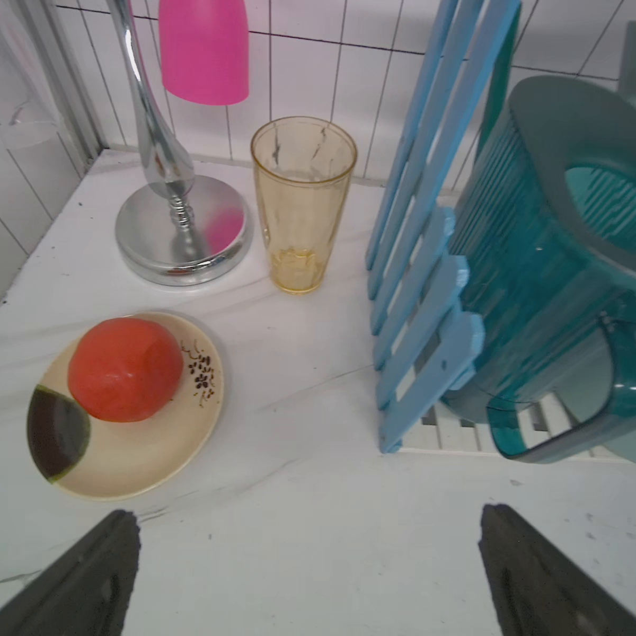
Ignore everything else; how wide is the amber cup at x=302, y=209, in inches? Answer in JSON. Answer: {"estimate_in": 2.8}
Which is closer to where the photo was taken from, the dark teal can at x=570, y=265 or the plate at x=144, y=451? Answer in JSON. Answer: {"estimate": "dark teal can"}
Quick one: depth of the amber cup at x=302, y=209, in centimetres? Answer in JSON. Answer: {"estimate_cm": 27.3}
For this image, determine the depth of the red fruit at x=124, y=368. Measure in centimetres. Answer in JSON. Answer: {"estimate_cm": 25.0}
